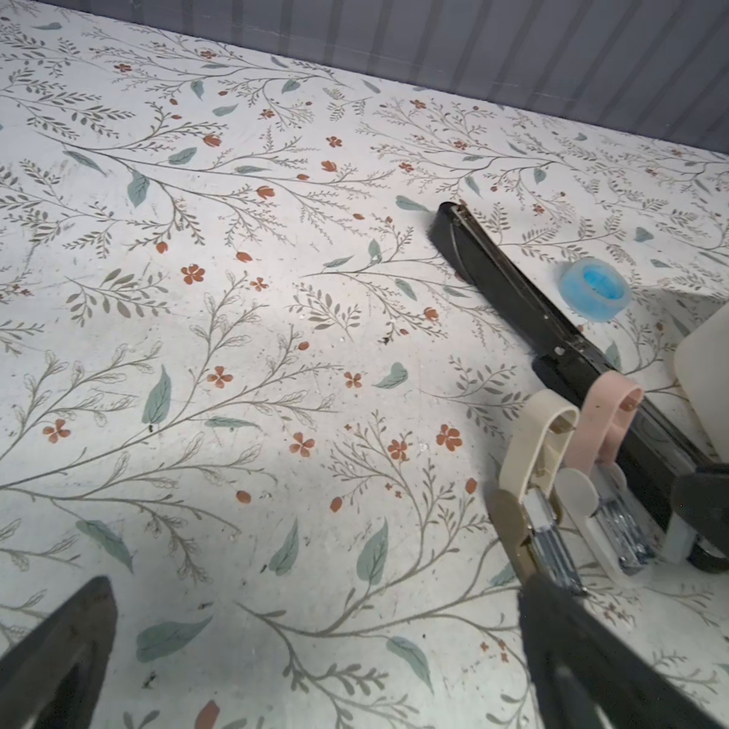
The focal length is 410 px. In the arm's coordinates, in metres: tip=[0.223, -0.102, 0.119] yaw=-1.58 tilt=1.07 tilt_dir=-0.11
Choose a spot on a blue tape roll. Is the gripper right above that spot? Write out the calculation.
Blue tape roll: at (597, 292)
Where the gripper would land: (268, 632)
Offset right in the picture ~ 0.247 m
Offset up in the picture ~ 0.217 m
Picture right, in the arm's axes = (cos(yaw), sin(yaw)) = (cos(-1.58), sin(-1.58)) = (-0.009, -1.000)
Picture up, in the arm's axes = (-sin(yaw), cos(yaw)) = (1.000, -0.009)
Move = offset right * picture right + offset up * picture up = 0.247 * (-0.009, -1.000) + 0.217 * (1.000, -0.009) = (0.215, -0.249) m
Goal = tip + move = (0.223, -0.102) + (0.215, -0.249) = (0.438, -0.351) m
Distance to move = sqrt(0.215**2 + (-0.249)**2) = 0.329 m
Lined up (within 0.02 m)? 0.329 >= 0.02, so no
